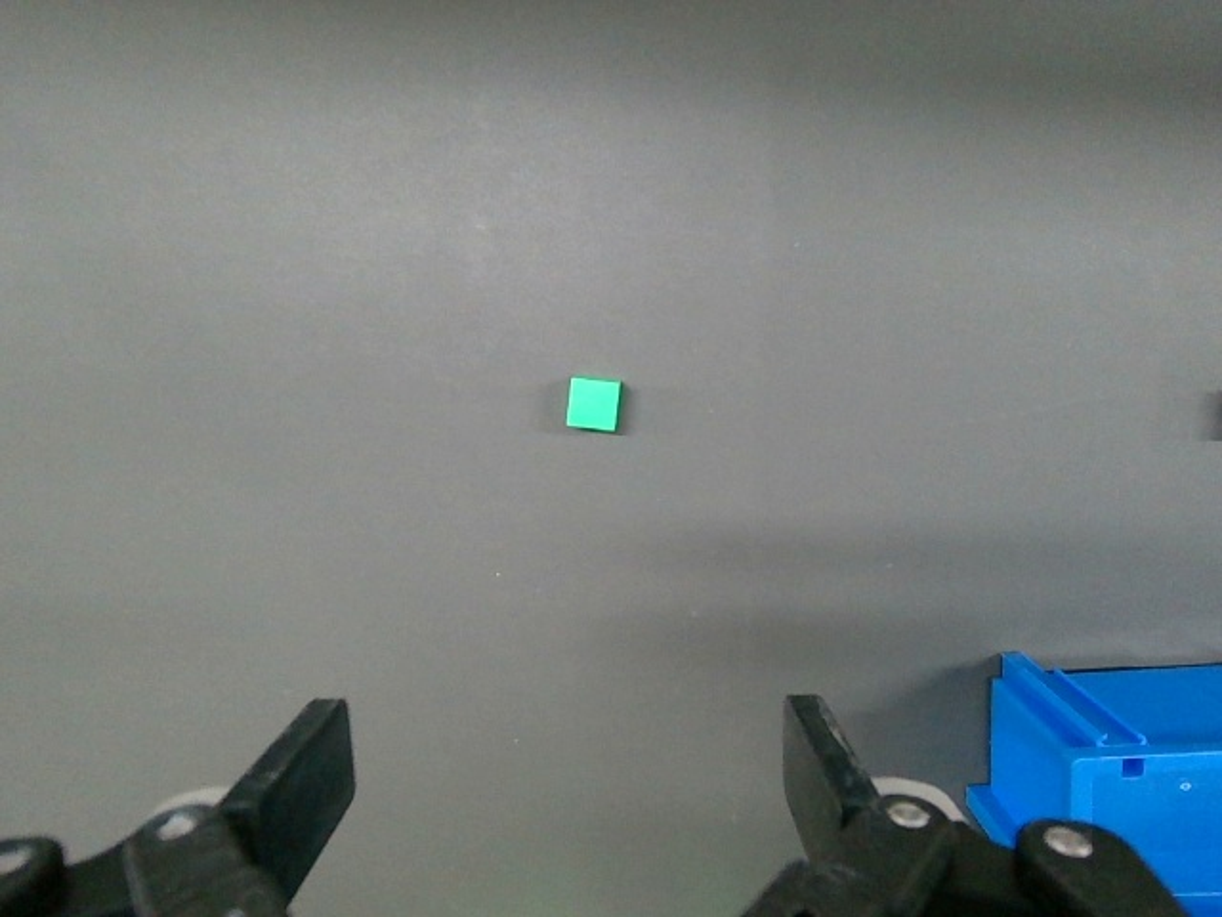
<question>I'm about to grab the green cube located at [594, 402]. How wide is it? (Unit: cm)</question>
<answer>~4.0 cm</answer>
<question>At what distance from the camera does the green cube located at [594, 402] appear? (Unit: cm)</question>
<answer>~54.9 cm</answer>
